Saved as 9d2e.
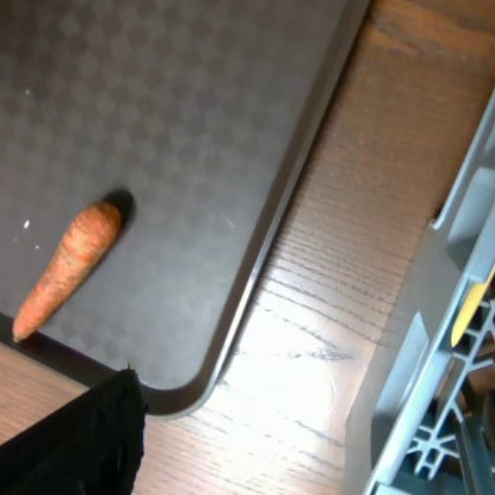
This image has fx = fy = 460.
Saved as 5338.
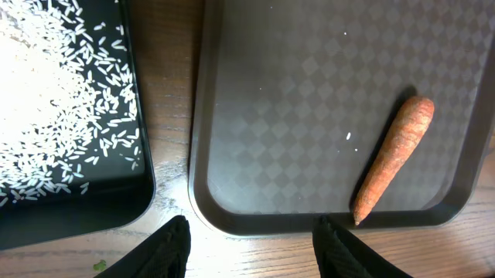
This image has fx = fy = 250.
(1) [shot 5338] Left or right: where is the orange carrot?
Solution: right
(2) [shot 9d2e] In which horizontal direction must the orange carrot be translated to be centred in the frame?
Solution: right
